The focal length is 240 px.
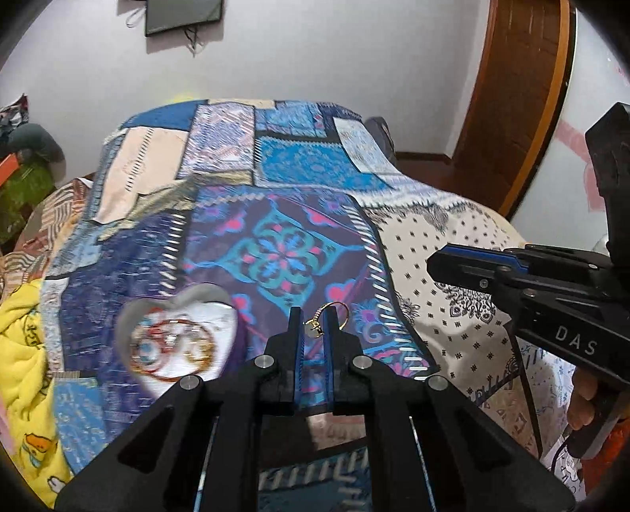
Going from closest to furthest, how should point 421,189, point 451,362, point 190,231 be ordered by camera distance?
1. point 451,362
2. point 190,231
3. point 421,189

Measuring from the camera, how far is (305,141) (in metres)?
0.566

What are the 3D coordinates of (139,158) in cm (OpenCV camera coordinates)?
(-38.4, -21.3, 40.0)

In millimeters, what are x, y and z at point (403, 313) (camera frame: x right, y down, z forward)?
(84, 55, 218)

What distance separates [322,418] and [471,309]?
18.4 centimetres

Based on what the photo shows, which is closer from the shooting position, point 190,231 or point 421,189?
point 190,231

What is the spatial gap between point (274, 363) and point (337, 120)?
0.711m

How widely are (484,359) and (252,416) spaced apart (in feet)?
0.721

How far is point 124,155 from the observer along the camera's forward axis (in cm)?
37.8

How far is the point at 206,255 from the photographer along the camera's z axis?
21.4cm

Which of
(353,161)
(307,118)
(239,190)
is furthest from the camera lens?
(307,118)

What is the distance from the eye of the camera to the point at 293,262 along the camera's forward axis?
0.729 ft

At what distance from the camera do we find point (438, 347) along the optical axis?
187mm

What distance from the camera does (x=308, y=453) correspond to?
0.388ft

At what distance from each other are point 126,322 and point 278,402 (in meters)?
0.144

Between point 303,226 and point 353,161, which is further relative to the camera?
point 353,161

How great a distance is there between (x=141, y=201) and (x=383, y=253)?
1.358ft

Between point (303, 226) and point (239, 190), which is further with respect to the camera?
point (239, 190)

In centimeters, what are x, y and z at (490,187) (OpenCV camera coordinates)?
(138.6, -53.4, 151.3)

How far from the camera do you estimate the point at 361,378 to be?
0.229 ft

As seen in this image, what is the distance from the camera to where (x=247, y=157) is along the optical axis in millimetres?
489

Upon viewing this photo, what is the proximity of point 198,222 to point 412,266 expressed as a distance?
0.772 ft

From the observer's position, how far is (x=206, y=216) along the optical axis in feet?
0.796
